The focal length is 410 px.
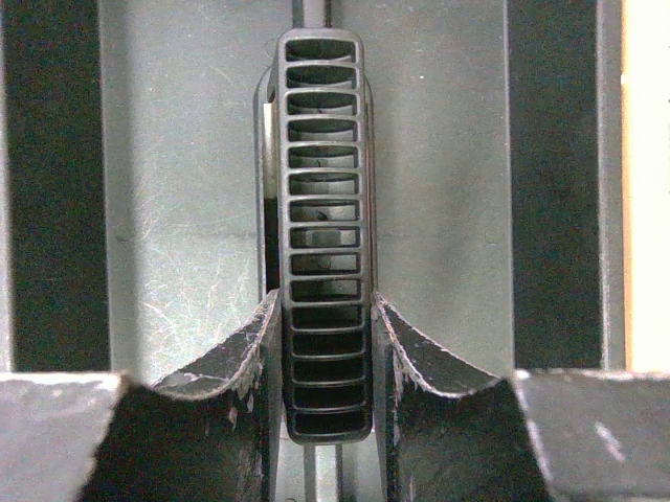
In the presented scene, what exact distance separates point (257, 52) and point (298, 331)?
13.1 centimetres

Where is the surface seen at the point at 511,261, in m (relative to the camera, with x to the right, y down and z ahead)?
(0.081, 0.004, 0.187)

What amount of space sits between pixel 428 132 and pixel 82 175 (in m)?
0.146

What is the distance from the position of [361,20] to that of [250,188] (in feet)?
0.297

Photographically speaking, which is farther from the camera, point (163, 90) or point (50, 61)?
point (163, 90)

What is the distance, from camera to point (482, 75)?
187mm

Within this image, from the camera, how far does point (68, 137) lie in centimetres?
15.5

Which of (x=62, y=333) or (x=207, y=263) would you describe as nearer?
(x=62, y=333)

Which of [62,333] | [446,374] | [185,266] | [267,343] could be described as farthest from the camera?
[185,266]

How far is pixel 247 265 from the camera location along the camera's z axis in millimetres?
175

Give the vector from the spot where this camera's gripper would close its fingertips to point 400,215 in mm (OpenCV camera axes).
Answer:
(32, -34, 33)

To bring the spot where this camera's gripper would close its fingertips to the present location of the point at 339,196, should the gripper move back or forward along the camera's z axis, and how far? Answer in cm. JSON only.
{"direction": "back", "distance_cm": 2.9}

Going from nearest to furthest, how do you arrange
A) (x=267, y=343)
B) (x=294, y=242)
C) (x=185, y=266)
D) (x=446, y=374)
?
(x=446, y=374) < (x=267, y=343) < (x=294, y=242) < (x=185, y=266)

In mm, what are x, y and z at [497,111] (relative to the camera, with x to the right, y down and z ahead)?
(75, -65, 187)

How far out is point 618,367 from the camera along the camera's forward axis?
138 mm

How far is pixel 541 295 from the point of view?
169 mm

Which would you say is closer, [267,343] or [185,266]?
[267,343]

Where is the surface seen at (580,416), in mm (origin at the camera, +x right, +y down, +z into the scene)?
(20, 13, 32)

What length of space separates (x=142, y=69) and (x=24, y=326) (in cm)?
11.5

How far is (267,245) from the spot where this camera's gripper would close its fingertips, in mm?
31

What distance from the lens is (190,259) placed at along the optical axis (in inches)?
6.84

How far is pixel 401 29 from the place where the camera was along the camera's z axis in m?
0.184

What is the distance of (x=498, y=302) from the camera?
0.606ft

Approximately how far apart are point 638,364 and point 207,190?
176 mm

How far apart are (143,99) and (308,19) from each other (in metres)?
0.081

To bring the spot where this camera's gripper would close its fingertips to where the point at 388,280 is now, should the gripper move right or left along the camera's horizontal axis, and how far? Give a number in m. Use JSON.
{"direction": "right", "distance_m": 0.026}

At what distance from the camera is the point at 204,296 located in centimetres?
17.3
